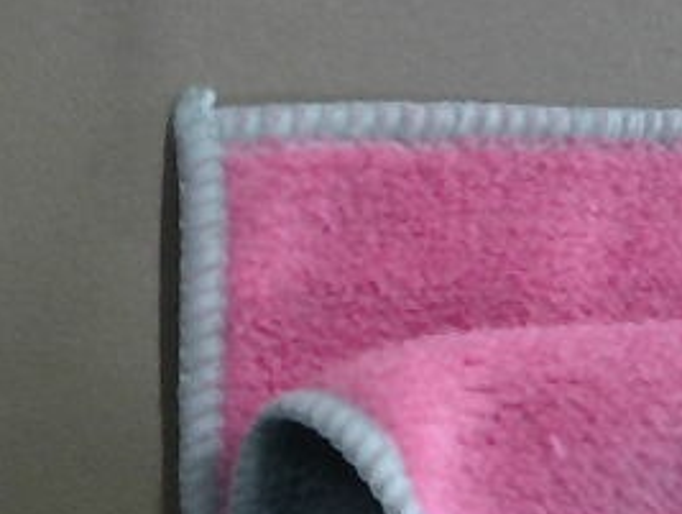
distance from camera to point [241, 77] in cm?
17.0 centimetres

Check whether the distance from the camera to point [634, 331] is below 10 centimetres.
no

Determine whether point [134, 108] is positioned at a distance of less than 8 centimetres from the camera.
no

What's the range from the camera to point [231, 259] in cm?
16.6 centimetres

